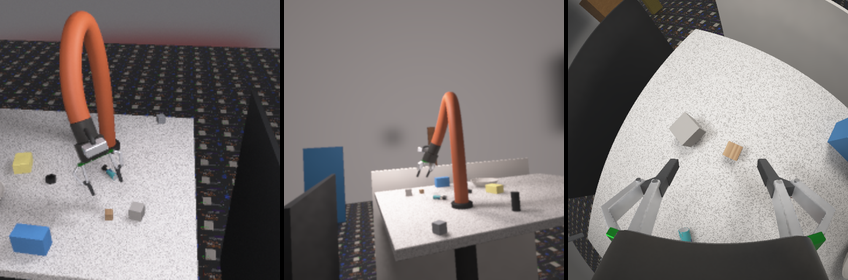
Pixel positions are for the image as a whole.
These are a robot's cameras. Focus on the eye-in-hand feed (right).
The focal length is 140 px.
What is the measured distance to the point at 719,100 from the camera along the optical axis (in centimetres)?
24.2

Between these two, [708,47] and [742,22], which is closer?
[708,47]

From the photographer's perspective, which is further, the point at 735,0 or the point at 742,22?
the point at 742,22

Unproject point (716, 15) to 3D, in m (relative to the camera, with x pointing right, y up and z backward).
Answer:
(0.069, 1.711, -1.396)

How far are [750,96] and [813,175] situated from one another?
0.177m

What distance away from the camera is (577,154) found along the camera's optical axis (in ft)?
1.298

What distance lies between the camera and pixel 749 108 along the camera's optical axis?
0.227 meters

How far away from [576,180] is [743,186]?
706 millimetres

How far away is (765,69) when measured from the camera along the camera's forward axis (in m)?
0.227

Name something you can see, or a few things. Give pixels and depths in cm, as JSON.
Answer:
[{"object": "block", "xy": [732, 150], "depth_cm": 20.4}]

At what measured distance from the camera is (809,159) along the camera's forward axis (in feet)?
0.623

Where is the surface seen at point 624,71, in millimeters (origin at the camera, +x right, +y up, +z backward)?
(-310, 244, -412)

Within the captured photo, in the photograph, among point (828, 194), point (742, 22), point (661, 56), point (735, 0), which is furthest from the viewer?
point (661, 56)

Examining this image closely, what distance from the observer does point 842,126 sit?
0.150 m

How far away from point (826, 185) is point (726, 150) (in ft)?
0.628

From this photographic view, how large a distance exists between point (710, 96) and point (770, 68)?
4.95 inches

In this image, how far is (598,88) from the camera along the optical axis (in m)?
0.361

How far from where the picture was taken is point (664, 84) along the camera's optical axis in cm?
27.9
